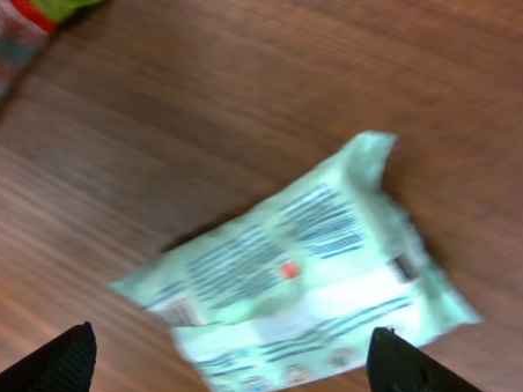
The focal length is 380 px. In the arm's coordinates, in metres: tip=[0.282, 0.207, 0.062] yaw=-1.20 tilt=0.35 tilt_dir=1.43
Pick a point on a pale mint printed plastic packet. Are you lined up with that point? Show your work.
Pale mint printed plastic packet: pixel (274, 293)
Spot straight below the gripper: (267, 276)
Offset right in the picture ≈ 0.003 m
Offset up in the picture ≈ -0.006 m
Picture right, in the arm's axes = (cos(yaw), sin(yaw)) = (cos(-1.20), sin(-1.20)) = (0.362, -0.932)
Picture up, in the arm's axes = (-sin(yaw), cos(yaw)) = (0.932, 0.362)
Move = offset right · picture right + offset up · picture up = 0.003 · (0.362, -0.932) + (-0.006) · (0.932, 0.362) = (-0.005, -0.005) m
Goal = tip + move = (0.282, 0.207) + (-0.005, -0.005) = (0.277, 0.202) m
Distance to move = √((-0.005)² + (-0.005)²) = 0.007 m
Lined up (within 0.02 m)? 0.007 < 0.02, so yes
